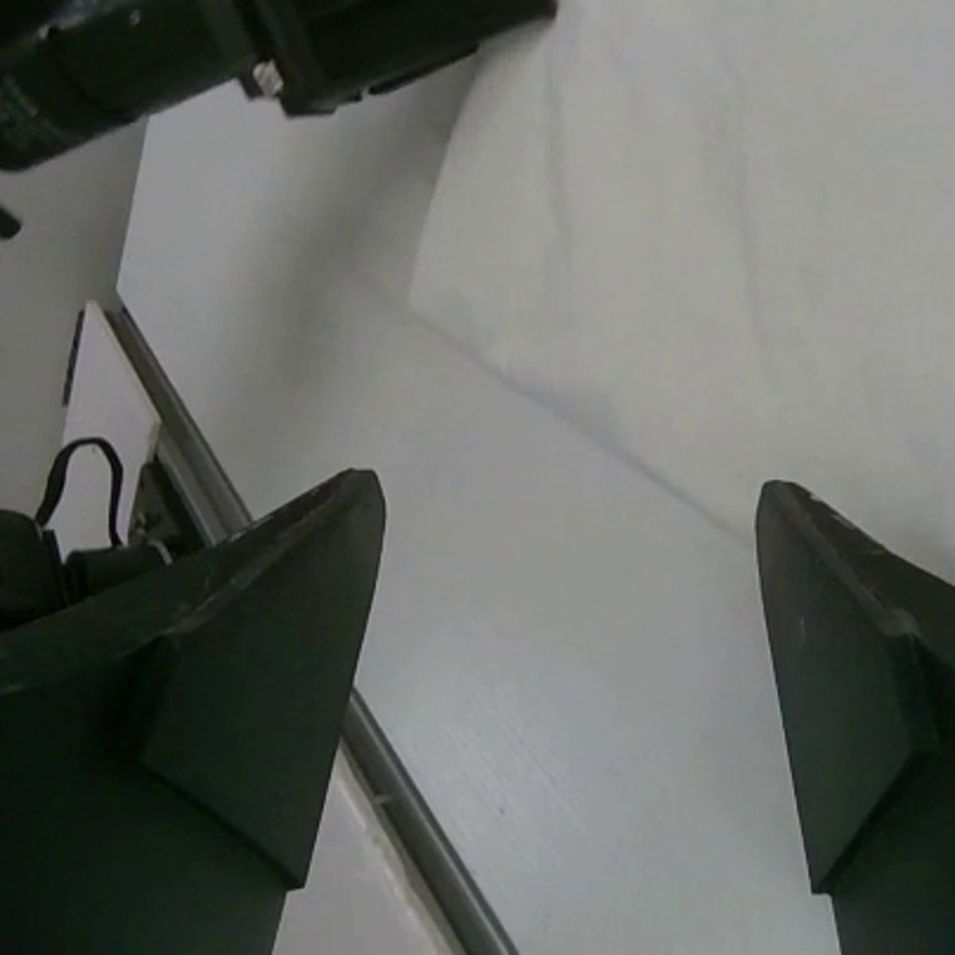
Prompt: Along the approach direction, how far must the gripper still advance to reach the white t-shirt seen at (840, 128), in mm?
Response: 131

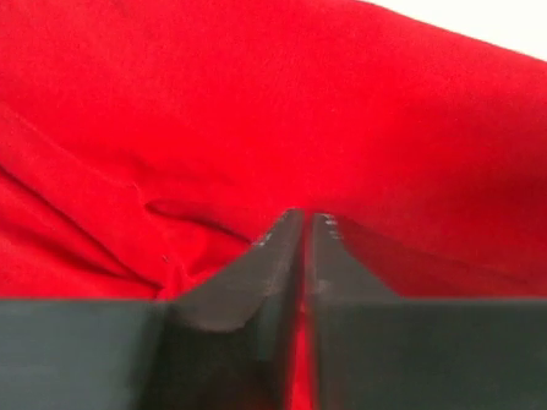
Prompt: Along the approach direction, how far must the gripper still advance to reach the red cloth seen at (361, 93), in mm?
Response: 36

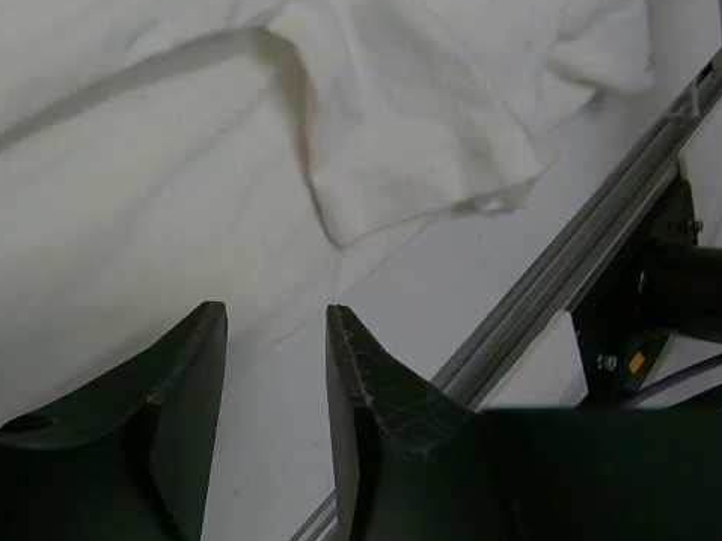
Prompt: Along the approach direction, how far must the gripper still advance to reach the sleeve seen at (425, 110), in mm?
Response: 128

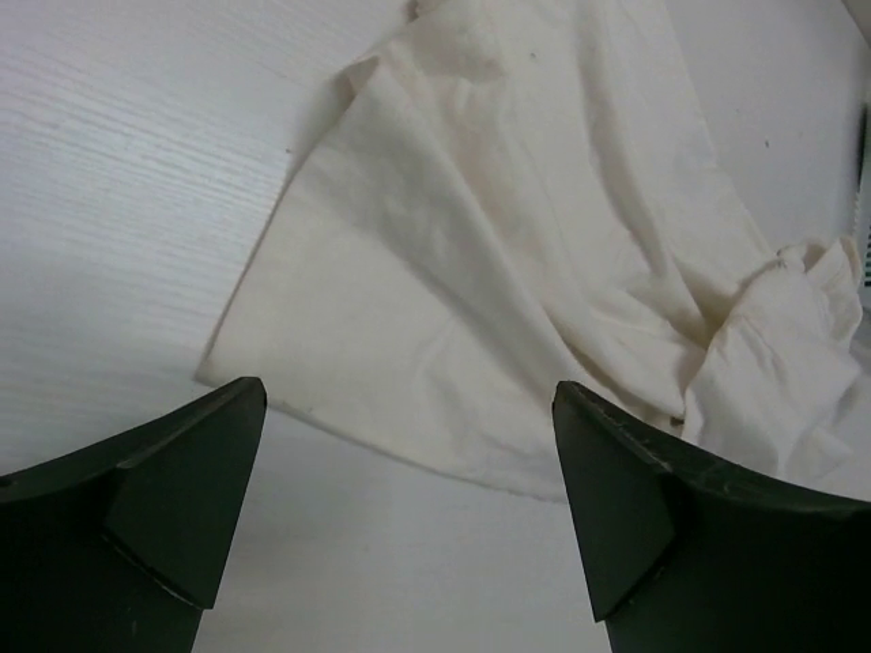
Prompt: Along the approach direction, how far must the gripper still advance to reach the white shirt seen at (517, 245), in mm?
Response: 115

